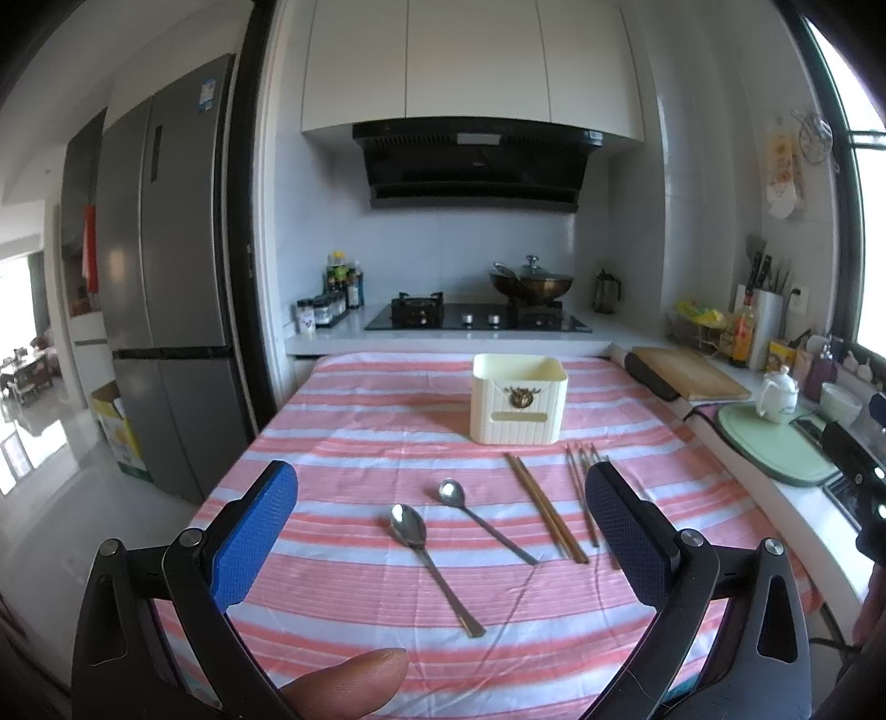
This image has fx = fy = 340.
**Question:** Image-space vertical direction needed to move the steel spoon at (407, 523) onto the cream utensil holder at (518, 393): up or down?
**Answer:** up

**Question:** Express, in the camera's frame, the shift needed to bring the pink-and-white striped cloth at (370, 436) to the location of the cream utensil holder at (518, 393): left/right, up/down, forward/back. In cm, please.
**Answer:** right: 25.4 cm / up: 8.4 cm / back: 6.8 cm

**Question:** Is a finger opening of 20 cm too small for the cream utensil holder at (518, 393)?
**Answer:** nope

